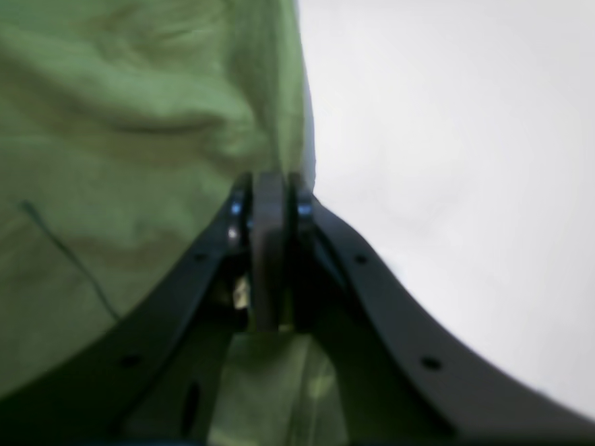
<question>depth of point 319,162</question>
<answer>157 mm</answer>
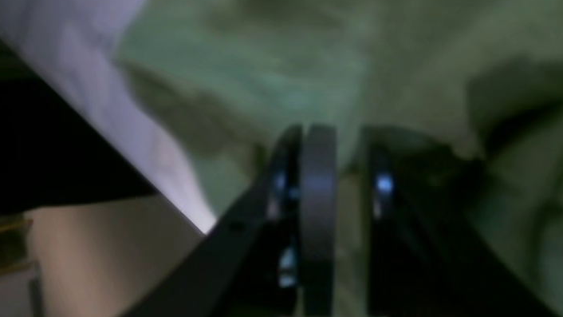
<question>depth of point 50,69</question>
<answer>396 mm</answer>
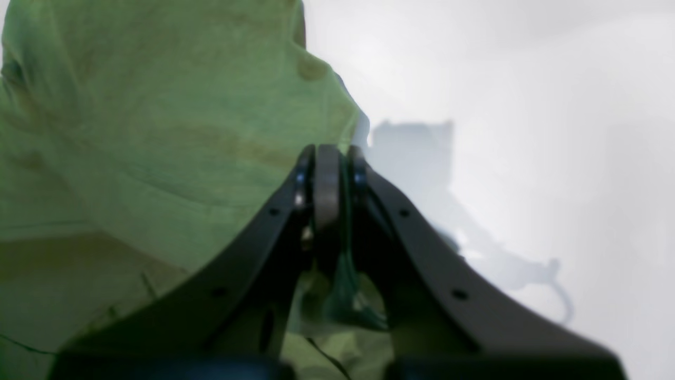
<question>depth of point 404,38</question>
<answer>141 mm</answer>
